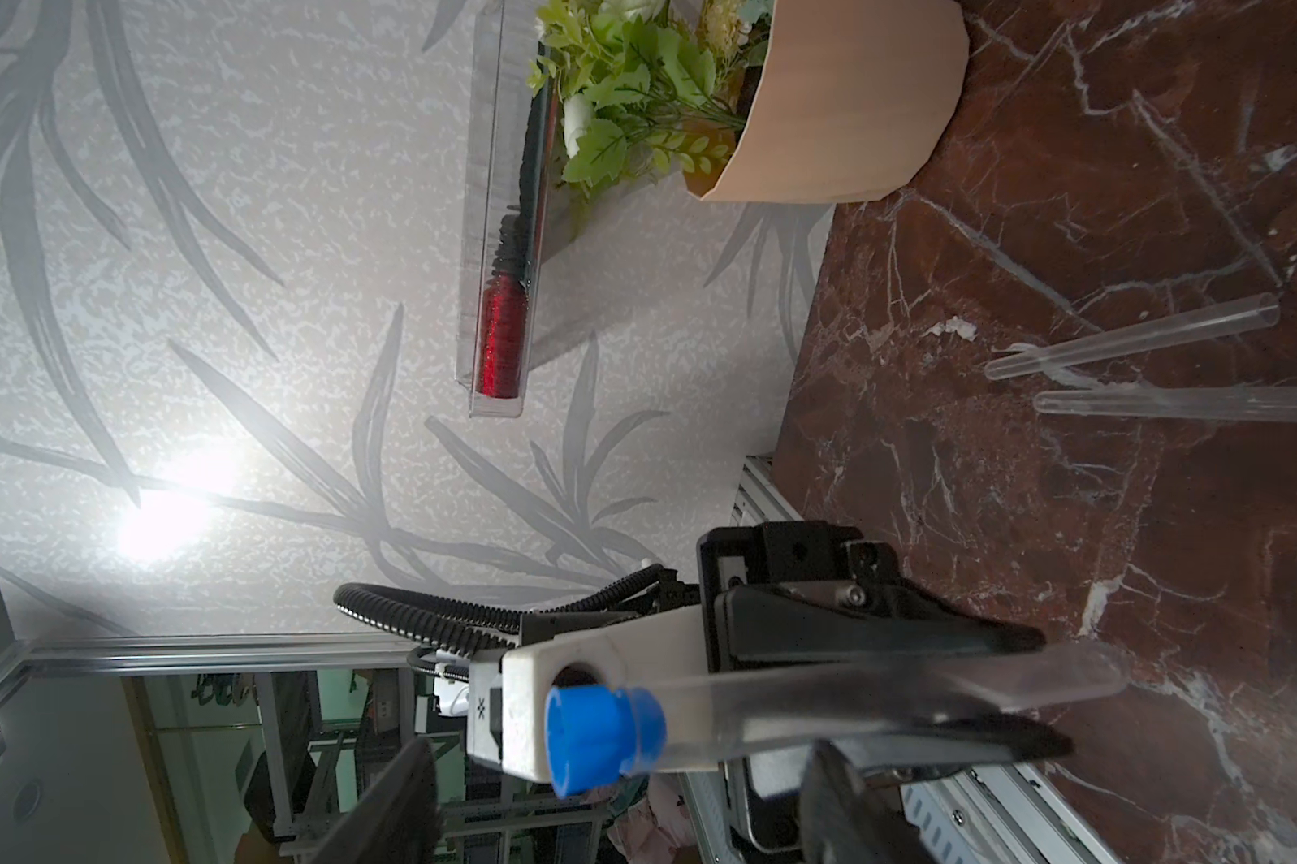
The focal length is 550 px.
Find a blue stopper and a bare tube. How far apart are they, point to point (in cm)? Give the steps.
Blue stopper: at (602, 727), depth ≈ 9.7 cm
Bare tube: at (1246, 314), depth ≈ 26.6 cm
Gap across the image ≈ 32.8 cm
Depth gap = 26.6 − 9.7 = 16.9 cm
Distance = √(gap across the image² + depth gap²) = √(32.8² + 16.9²) = 36.9 cm
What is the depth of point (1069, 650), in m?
0.129
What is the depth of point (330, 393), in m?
0.645
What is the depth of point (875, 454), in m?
0.524
